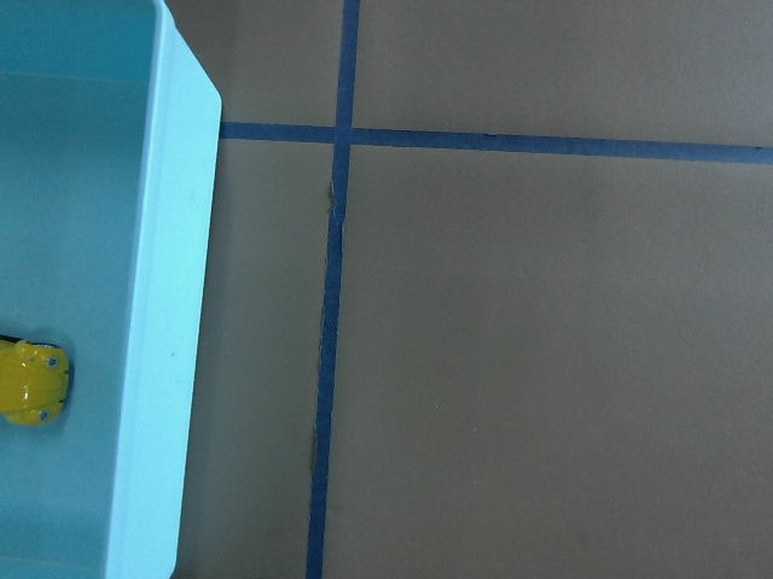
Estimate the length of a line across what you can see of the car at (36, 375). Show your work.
True size ~ 4.9 cm
Edges: (36, 343), (36, 425)
Size in pixels = 425 - 343 = 82 px
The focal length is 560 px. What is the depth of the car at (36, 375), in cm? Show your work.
Depth = focal length * true size / size in pixels = 560 * 4.9 / 82 = 33.5 cm
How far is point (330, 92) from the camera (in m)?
0.346
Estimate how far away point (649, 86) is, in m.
0.338
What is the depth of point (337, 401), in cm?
34.3
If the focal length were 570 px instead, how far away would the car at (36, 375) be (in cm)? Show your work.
Depth = focal length * true size / size in pixels = 570 * 4.9 / 82 = 34.1 cm
